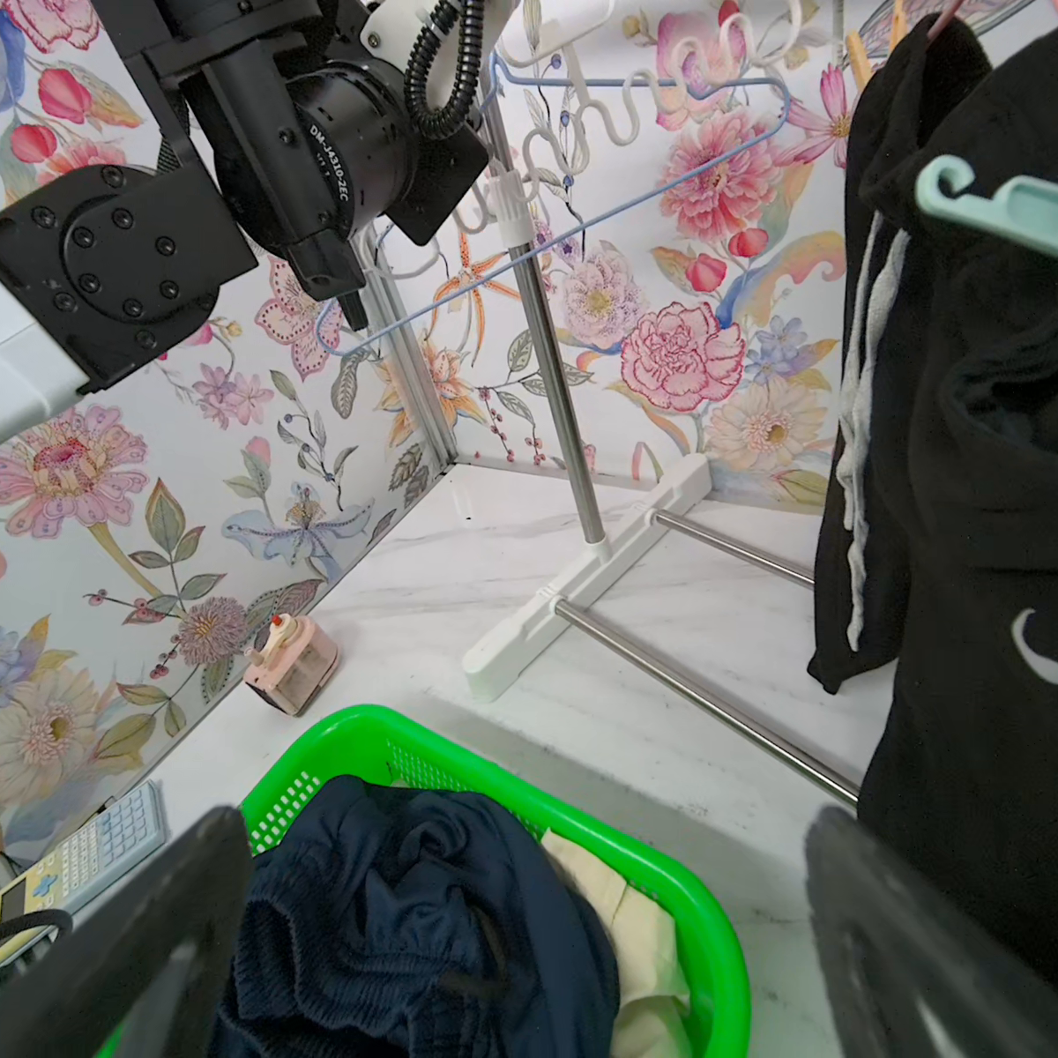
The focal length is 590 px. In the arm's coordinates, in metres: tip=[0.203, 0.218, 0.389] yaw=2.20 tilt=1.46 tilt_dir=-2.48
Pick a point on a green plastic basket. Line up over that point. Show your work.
Green plastic basket: at (712, 962)
Spot straight below the gripper: below the picture
Offset right in the picture: about 0.020 m
Offset up in the picture: about 0.085 m
Picture right, in the arm's axes = (cos(yaw), sin(yaw)) = (cos(2.20), sin(2.20)) = (-0.589, 0.808)
Picture up, in the arm's axes = (-sin(yaw), cos(yaw)) = (-0.808, -0.589)
Move = offset right * picture right + offset up * picture up = 0.020 * (-0.589, 0.808) + 0.085 * (-0.808, -0.589) = (-0.080, -0.034) m
New position = tip + move = (0.203, 0.218) + (-0.080, -0.034) = (0.123, 0.184) m
Length of the move = sqrt((-0.080)^2 + (-0.034)^2) = 0.087 m
Lined up before moving (within 0.02 m)? 0.087 >= 0.02, so no
